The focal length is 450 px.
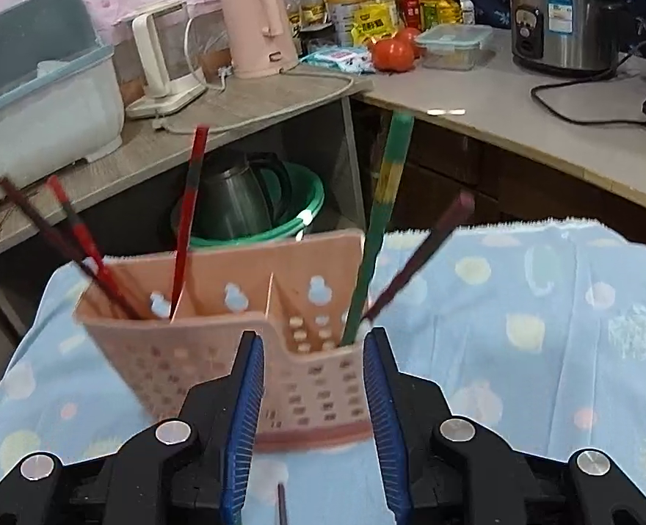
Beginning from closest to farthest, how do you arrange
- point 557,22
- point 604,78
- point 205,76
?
point 557,22 → point 604,78 → point 205,76

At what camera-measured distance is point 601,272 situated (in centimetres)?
37.7

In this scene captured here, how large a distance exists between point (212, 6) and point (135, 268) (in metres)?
0.88

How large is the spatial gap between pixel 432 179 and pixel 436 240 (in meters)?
0.81

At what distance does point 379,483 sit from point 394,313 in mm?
157

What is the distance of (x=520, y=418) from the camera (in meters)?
0.31

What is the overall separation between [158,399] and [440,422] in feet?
0.91

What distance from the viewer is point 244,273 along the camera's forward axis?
303 mm

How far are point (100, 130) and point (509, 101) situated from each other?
71.2 cm

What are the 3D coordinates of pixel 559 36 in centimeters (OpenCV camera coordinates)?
(46.2, -42.9, 71.7)

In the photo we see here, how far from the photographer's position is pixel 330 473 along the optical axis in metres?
0.31

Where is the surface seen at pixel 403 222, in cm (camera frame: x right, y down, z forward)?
(20.6, -10.0, 115.3)

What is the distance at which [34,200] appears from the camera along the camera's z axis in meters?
0.65

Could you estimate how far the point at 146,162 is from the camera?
0.67m

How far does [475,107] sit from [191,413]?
74.4 centimetres

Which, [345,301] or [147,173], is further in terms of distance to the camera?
[147,173]

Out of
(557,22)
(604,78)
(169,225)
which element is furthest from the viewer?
(169,225)

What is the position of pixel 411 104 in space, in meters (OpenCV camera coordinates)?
(0.156, -0.274, 0.753)

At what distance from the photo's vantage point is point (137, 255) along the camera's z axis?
107.5 cm

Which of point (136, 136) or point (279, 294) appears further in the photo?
point (136, 136)

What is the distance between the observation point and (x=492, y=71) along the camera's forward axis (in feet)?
2.76

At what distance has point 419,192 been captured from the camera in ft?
3.40

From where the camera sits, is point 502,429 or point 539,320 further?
point 539,320
